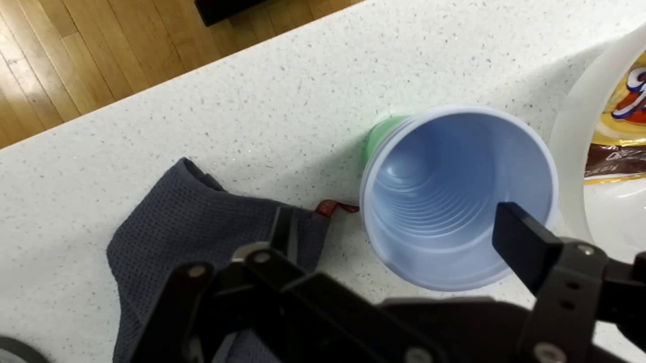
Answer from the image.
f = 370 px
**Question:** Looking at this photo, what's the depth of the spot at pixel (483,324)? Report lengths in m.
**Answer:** 0.088

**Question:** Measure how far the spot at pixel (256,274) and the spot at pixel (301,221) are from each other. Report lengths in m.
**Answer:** 0.198

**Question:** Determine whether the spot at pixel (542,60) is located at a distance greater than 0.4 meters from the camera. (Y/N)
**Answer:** N

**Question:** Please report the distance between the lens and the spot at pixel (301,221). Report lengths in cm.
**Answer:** 30.6

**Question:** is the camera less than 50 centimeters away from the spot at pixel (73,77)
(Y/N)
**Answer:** N

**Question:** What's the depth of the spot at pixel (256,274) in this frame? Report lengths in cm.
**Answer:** 10.8

